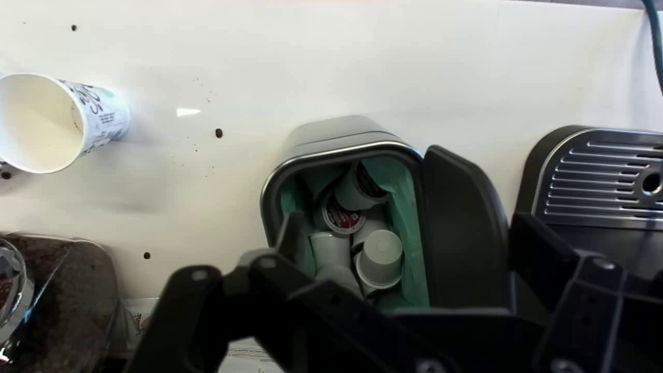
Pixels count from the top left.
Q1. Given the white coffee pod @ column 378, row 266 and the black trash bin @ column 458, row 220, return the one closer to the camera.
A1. black trash bin

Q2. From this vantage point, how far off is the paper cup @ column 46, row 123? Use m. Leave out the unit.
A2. 0.391

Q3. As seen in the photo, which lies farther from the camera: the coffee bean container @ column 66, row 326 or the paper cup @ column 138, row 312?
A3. paper cup

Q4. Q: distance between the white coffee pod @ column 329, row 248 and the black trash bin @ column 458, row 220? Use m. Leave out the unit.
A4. 0.198

